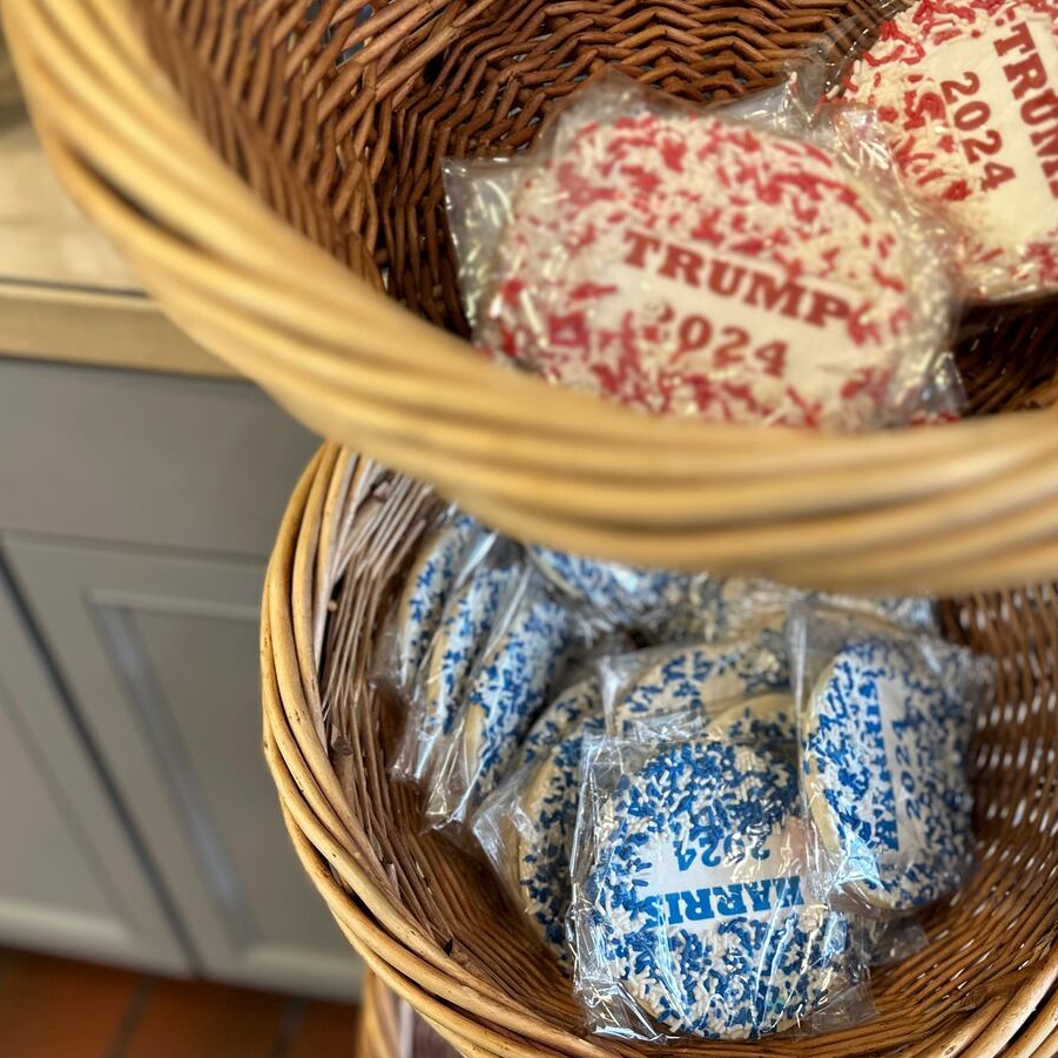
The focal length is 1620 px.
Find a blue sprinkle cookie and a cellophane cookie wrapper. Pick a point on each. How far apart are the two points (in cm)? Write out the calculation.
Blue sprinkle cookie: pixel (705, 897), depth ≈ 47.9 cm
Cellophane cookie wrapper: pixel (708, 267), depth ≈ 41.1 cm
Difference across the image ≈ 17.7 cm
Depth difference = 47.9 - 41.1 = 6.8 cm
Distance = √(difference across the image² + depth difference²) = √(17.7² + 6.8²) = 19.0 cm
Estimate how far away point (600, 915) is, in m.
0.476
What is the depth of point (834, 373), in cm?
40.4
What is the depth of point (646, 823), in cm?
48.9
